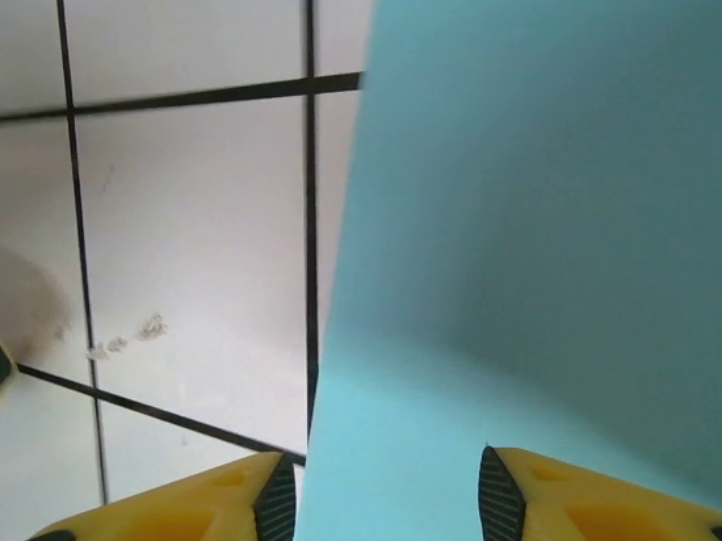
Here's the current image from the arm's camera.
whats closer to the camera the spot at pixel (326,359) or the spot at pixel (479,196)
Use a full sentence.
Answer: From the camera's viewpoint, the closer of the spot at pixel (326,359) and the spot at pixel (479,196) is the spot at pixel (479,196).
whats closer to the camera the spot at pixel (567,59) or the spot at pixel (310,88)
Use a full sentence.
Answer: From the camera's viewpoint, the closer of the spot at pixel (567,59) and the spot at pixel (310,88) is the spot at pixel (567,59).
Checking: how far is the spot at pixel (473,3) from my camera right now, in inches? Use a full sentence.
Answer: The distance between the lens and the spot at pixel (473,3) is 4.1 inches.
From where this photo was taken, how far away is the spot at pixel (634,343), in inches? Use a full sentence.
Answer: The distance between the lens and the spot at pixel (634,343) is 3.8 inches.
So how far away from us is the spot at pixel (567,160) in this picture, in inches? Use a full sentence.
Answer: Relative to the camera, the spot at pixel (567,160) sits at a depth of 3.9 inches.
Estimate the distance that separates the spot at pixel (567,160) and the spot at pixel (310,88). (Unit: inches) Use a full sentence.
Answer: The estimated distance from the spot at pixel (310,88) to the spot at pixel (567,160) is 2.5 inches.
